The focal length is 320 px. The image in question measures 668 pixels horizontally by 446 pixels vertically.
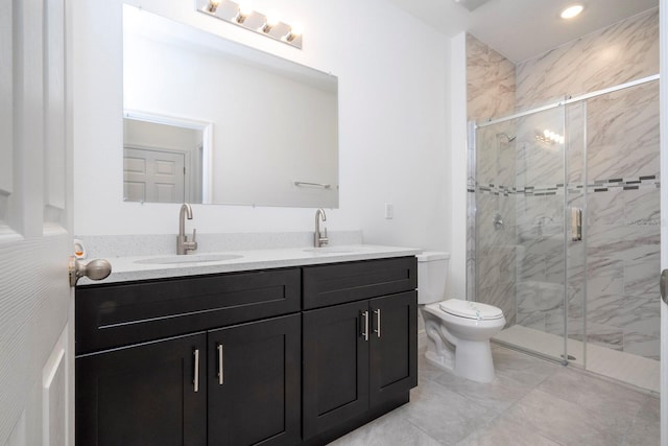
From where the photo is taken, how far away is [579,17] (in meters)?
2.53

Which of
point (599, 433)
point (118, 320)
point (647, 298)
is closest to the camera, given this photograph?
point (118, 320)

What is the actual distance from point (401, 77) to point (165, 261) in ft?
6.85

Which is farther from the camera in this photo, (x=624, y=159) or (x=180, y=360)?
(x=624, y=159)

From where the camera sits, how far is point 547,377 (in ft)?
6.77

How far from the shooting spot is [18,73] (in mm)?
299

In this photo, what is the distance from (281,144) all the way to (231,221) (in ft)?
1.78

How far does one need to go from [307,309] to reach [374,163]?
4.24ft

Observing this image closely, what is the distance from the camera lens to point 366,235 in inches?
87.8

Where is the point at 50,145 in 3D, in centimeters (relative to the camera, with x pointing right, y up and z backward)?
(-40, 11, -45)

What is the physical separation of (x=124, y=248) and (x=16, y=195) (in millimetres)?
1277

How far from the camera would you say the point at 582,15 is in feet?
8.21

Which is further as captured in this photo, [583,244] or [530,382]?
[583,244]

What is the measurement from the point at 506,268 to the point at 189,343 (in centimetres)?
270

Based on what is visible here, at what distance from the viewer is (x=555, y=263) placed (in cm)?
257

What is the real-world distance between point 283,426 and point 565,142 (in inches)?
106

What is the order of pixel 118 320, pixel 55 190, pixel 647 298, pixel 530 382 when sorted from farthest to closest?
pixel 647 298 → pixel 530 382 → pixel 118 320 → pixel 55 190

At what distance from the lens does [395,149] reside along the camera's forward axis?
2.41 m

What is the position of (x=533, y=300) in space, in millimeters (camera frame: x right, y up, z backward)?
(1724, -666, -2775)

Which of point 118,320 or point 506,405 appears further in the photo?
point 506,405

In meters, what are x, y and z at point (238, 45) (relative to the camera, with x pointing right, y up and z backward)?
(-0.52, 0.96, -1.74)

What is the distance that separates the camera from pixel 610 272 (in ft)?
8.48

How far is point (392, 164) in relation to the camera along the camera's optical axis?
2395 millimetres
